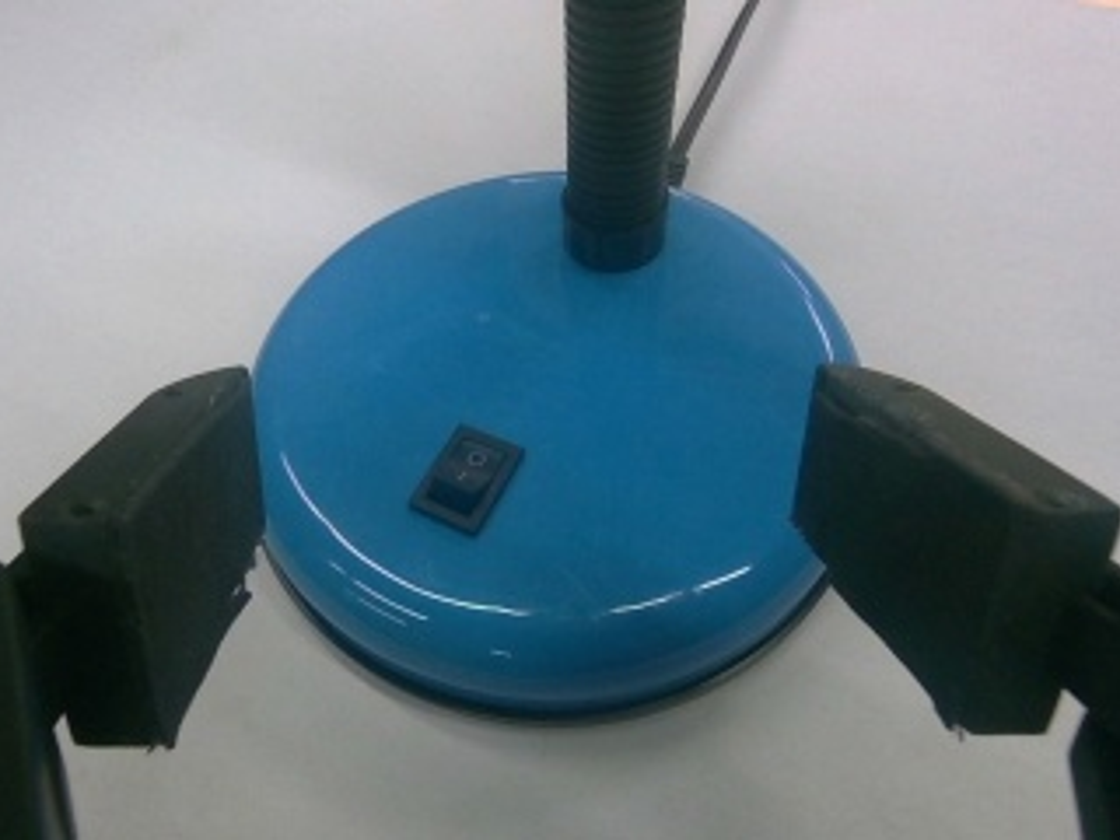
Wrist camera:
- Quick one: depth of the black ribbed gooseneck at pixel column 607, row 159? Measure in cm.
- 15.9 cm
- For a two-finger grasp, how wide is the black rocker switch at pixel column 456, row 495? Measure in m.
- 0.015 m
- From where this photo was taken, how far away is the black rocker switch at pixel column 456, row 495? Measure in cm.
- 14.8 cm
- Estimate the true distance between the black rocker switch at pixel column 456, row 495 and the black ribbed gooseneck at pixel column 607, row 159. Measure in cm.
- 7.6 cm
